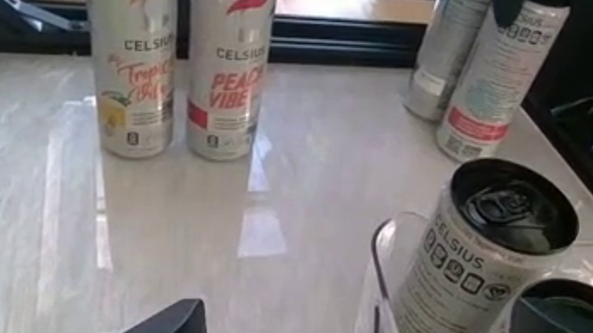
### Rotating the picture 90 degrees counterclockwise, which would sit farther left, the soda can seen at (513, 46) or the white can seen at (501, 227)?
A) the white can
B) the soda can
B

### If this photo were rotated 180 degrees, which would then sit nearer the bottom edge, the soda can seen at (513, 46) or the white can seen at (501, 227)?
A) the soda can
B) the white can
A

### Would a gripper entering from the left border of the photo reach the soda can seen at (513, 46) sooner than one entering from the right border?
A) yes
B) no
B

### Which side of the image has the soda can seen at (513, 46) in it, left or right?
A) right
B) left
A

